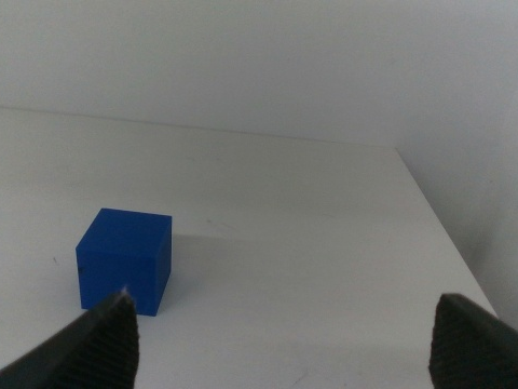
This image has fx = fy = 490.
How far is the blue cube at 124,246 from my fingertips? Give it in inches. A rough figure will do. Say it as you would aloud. nine inches
